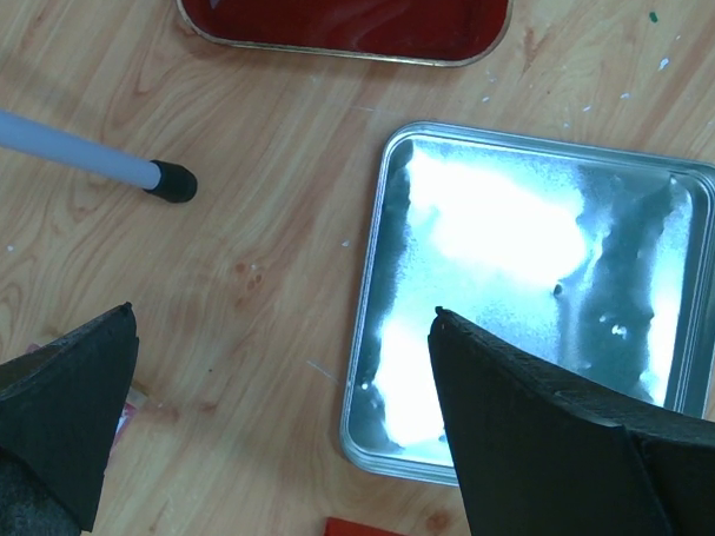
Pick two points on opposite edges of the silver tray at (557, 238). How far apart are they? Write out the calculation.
Real size ≈ 18.8 cm
Edge pixels: (362, 290), (714, 345)
Size in pixels = √((714 − 362)² + (345 − 290)²) = 356 px
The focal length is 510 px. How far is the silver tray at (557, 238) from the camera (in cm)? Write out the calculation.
Distance from the camera = focal length × real size ÷ size in pixels = 510 × 18.8 ÷ 356 = 26.9 cm
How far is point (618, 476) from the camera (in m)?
0.066
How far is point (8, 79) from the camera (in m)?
0.276
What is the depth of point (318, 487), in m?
0.280
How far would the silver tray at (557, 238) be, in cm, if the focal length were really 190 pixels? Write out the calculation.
Distance from the camera = focal length × real size ÷ size in pixels = 190 × 18.8 ÷ 356 = 10.0 cm
